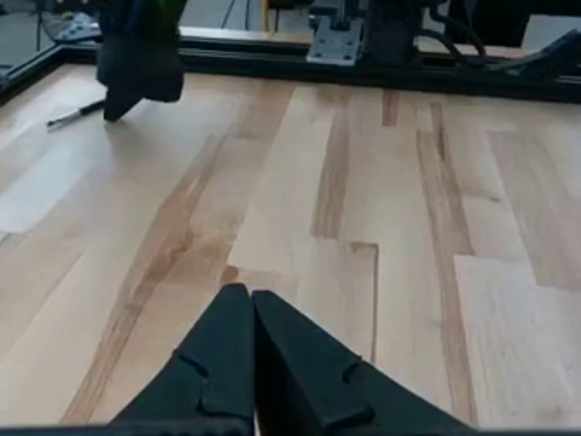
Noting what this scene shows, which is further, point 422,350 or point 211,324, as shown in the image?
point 422,350

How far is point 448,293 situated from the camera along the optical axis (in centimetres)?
32.6

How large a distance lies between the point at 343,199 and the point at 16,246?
8.73 inches

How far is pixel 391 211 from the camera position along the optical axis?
394 mm

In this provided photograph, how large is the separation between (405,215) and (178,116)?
9.14 inches

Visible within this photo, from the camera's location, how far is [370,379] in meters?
0.072

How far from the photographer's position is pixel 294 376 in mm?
72

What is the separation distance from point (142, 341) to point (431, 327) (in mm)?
148

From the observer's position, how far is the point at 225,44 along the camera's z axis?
64.1cm

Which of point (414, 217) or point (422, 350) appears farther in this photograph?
point (414, 217)

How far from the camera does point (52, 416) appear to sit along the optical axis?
0.233 metres

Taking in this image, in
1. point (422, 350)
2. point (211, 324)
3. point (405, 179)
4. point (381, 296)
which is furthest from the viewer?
point (405, 179)

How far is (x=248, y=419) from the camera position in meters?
0.062

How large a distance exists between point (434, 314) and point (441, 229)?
84 mm

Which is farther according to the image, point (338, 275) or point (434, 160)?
point (434, 160)

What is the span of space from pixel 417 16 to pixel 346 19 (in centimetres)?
7.6

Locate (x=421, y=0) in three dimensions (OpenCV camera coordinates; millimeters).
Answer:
(123, -210, 563)

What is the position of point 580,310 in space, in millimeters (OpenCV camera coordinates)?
(152, 49, 323)

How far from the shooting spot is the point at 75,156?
431 mm

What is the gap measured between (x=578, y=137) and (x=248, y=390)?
1.693 feet

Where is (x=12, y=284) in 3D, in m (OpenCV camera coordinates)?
(-0.159, 0.038, 0.301)

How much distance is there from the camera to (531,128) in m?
0.522

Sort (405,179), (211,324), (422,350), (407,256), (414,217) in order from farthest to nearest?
(405,179) > (414,217) > (407,256) > (422,350) > (211,324)
